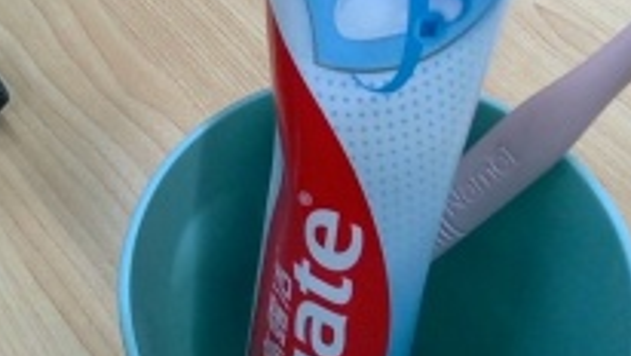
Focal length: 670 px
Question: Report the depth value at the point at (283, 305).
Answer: 11.7cm

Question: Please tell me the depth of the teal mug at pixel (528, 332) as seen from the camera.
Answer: 14.2cm

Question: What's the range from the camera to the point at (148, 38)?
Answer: 28.8cm

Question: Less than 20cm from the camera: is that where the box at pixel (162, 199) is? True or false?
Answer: not visible

